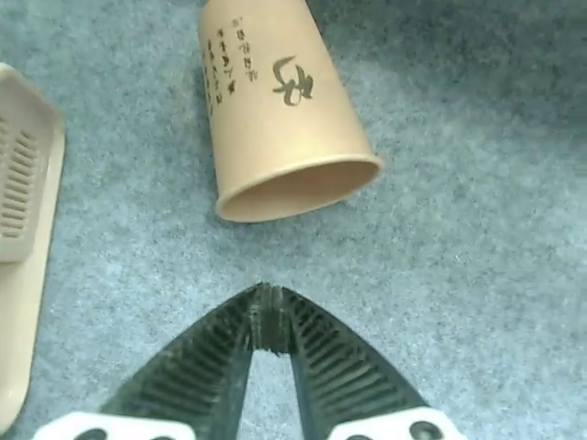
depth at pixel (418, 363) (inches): 8.6
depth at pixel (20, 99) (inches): 6.9
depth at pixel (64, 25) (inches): 8.5
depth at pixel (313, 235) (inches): 8.7
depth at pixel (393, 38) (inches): 9.2
